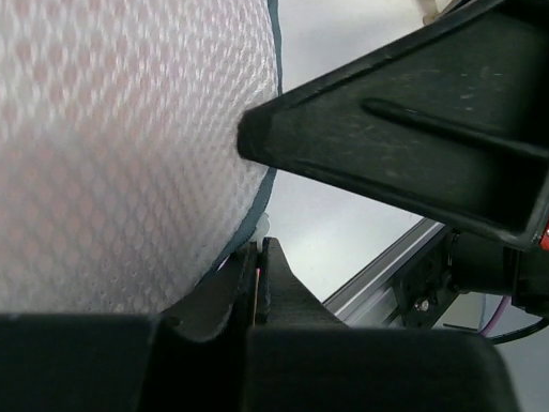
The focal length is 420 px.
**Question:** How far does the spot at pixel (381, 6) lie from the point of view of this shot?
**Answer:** ~15.0 in

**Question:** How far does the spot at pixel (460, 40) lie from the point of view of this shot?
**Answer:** ~4.2 in

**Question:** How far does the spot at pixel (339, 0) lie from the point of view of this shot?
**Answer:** ~13.6 in

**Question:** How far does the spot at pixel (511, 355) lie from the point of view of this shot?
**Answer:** ~21.2 in

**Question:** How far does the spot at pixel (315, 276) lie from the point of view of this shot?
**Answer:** ~12.6 in

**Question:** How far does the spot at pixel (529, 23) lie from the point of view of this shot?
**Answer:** ~4.1 in

